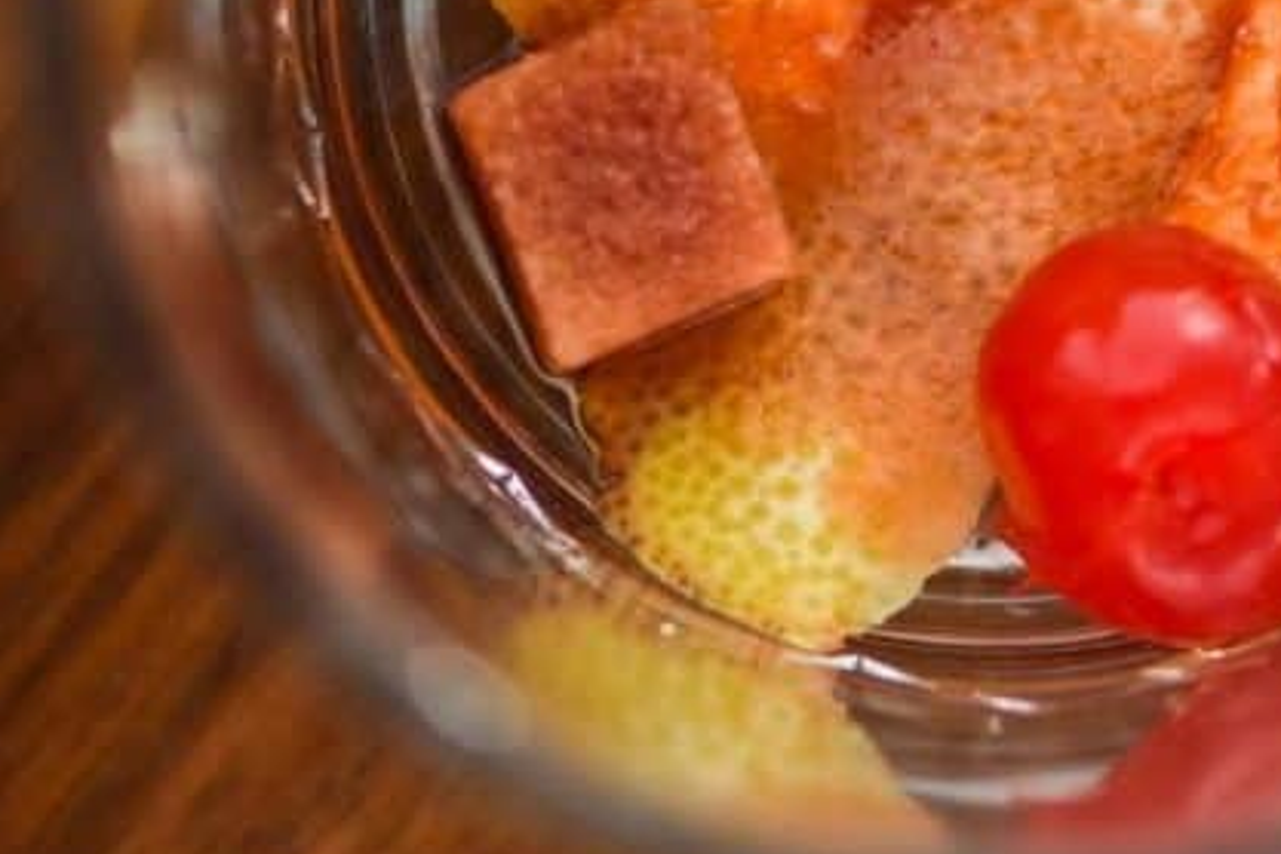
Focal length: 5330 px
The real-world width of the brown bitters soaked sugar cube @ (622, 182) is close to 1.5 cm.
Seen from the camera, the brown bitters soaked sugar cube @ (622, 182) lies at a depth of 26.2 cm.
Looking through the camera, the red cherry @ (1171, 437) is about 25.5 cm away.
